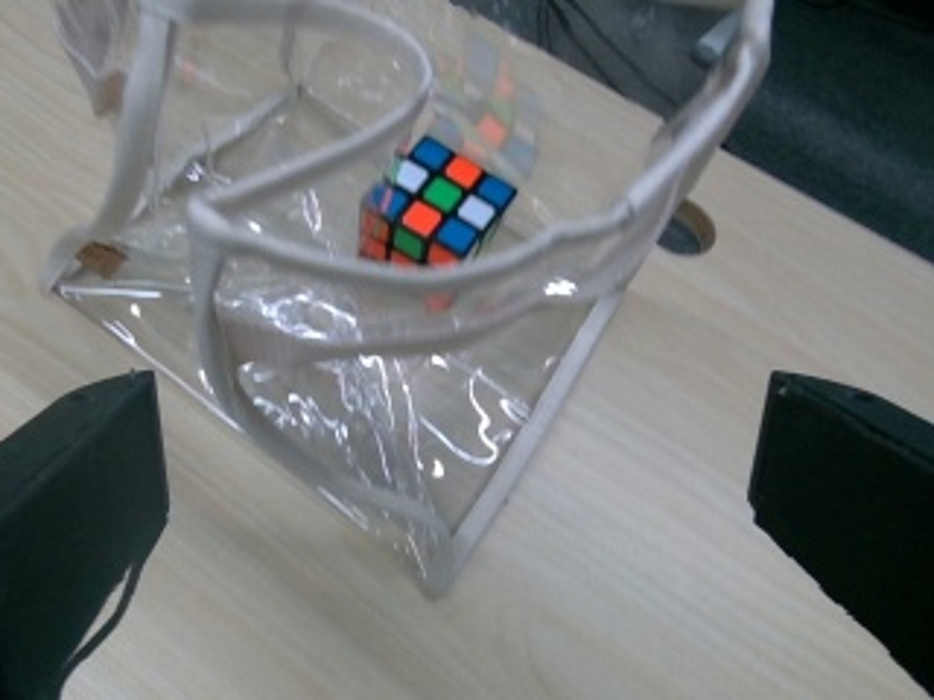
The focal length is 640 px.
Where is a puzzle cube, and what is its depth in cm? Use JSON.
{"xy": [436, 208], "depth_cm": 33.2}
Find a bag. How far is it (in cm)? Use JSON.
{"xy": [386, 371], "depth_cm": 32.0}
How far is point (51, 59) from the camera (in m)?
0.397
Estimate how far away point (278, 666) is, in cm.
25.3
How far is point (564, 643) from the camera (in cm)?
27.0
